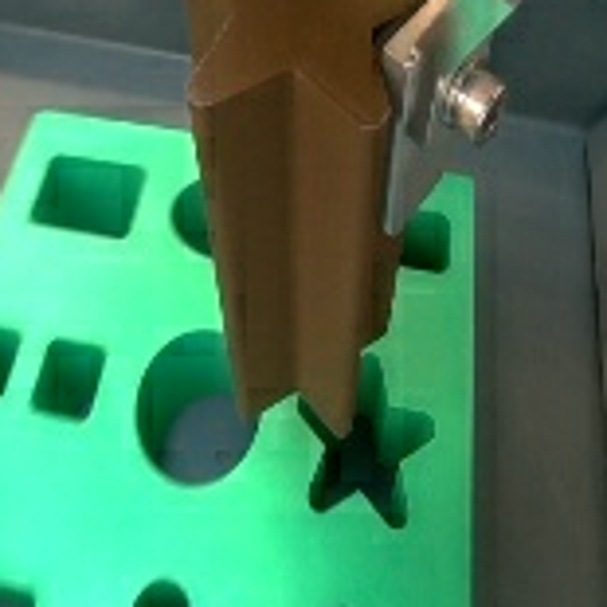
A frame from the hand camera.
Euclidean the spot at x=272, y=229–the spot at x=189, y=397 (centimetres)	18.0
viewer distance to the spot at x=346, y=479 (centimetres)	26.3
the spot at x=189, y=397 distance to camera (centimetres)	29.8
